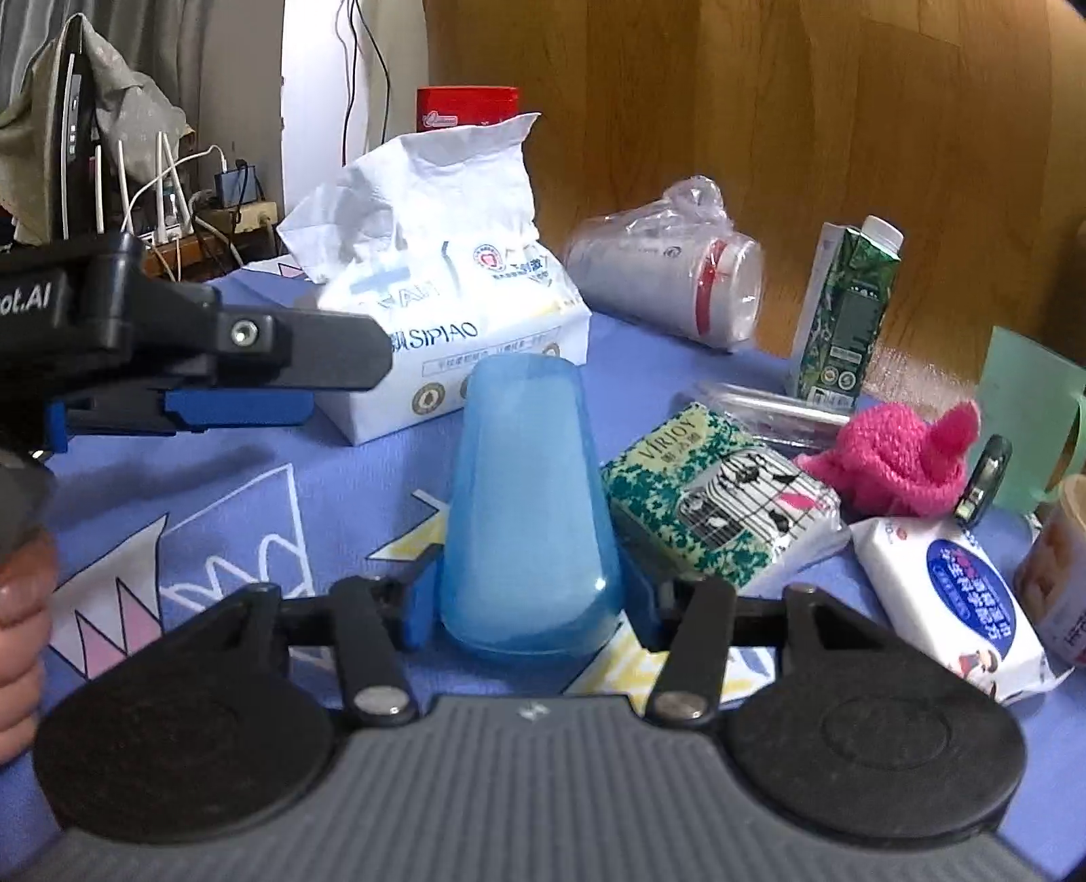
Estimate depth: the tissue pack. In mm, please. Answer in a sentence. The estimated depth of the tissue pack from the camera is 218 millimeters.
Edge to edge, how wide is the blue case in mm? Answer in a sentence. The real-world width of the blue case is close to 43 millimeters.
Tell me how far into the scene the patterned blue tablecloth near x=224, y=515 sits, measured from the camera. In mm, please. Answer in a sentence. The camera depth at the patterned blue tablecloth is 170 millimeters.
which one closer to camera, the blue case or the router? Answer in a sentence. In this photo, of the blue case and the router, the one closer to the camera is the blue case.
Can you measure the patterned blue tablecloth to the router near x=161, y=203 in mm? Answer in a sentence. The direct distance between the patterned blue tablecloth and the router works out to 615 millimeters.
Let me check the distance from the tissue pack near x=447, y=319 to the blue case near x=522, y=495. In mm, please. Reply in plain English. Straight-line distance, the tissue pack to the blue case: 112 millimeters.
